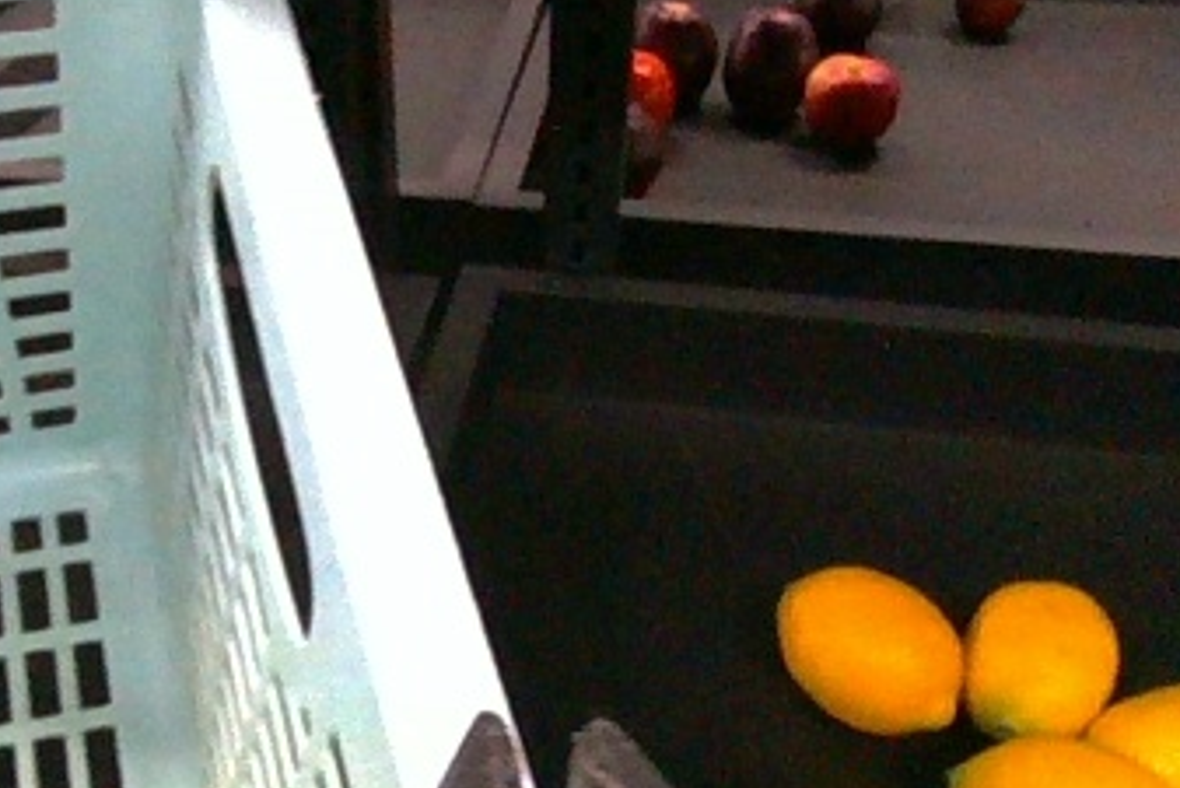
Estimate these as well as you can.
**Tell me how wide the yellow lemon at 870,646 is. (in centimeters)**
Roughly 7.6 cm

